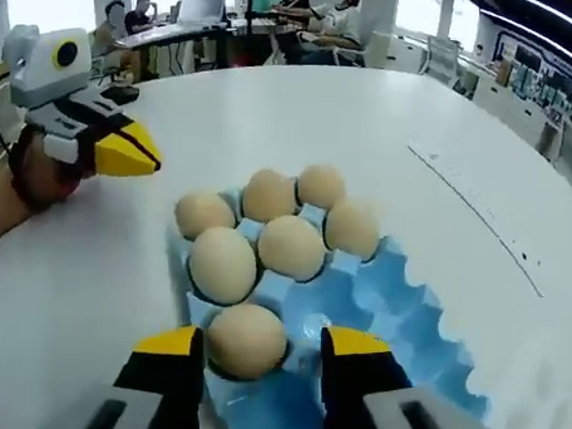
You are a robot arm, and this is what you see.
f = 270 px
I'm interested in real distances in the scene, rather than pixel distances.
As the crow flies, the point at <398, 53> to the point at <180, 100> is one hundred twenty-six inches.
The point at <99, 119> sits six inches from the camera.
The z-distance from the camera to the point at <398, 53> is one hundred one inches.
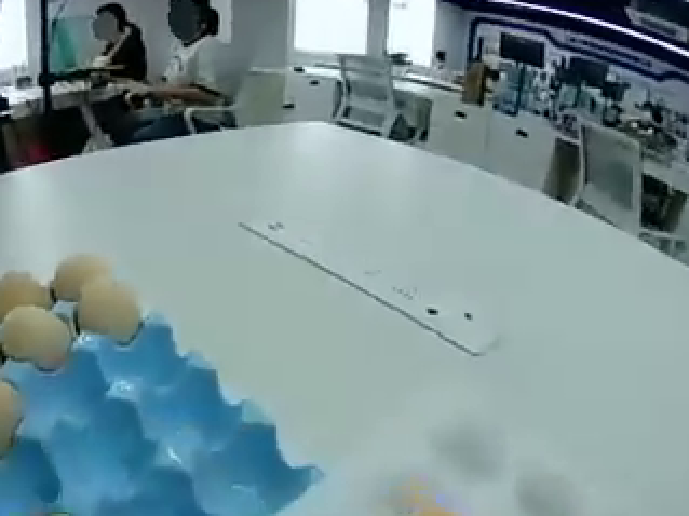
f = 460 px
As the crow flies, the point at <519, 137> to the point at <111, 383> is ninety-nine inches.
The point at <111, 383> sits eight inches from the camera.
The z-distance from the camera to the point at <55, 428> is six inches.
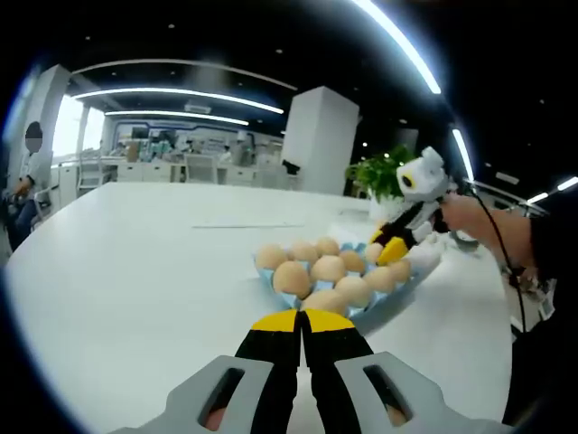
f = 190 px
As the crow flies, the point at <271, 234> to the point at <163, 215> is eleven inches.
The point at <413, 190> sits ten inches from the camera.
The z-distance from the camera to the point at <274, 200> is thirty inches.
